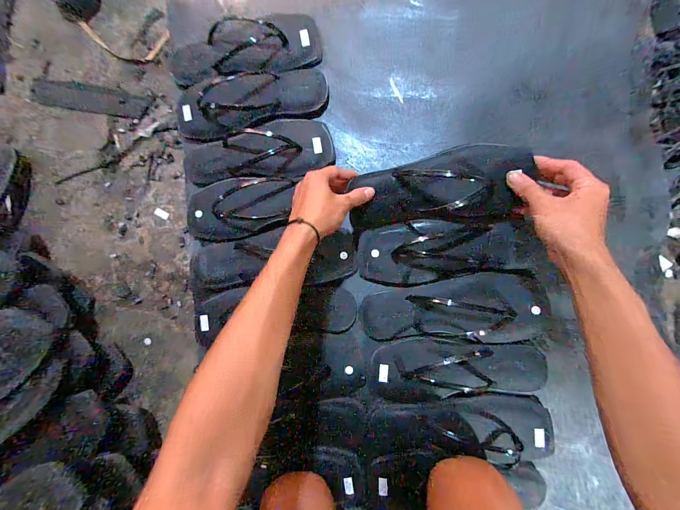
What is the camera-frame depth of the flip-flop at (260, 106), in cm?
47.3
